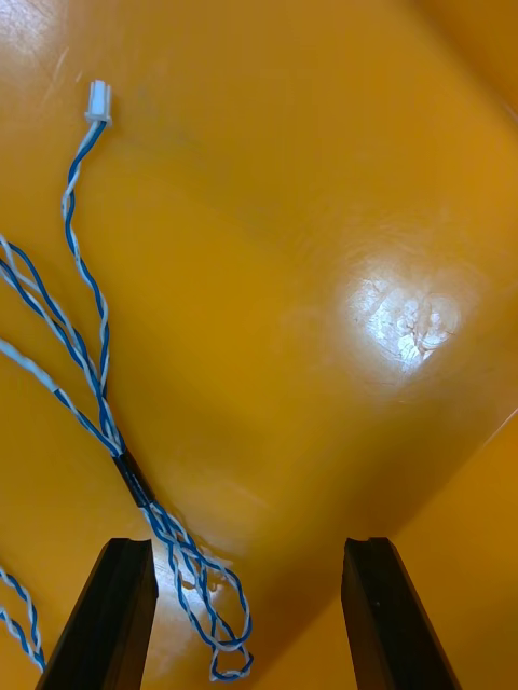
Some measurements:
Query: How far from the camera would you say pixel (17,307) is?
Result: 11.0 centimeters.
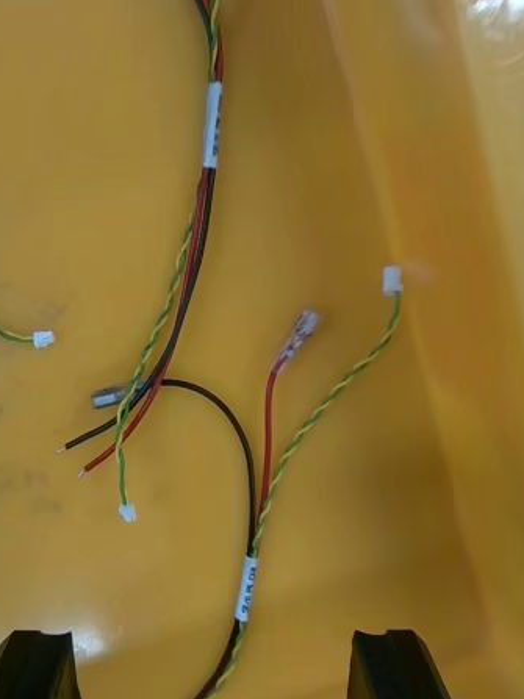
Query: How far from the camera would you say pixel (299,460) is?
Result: 20.3 centimeters.
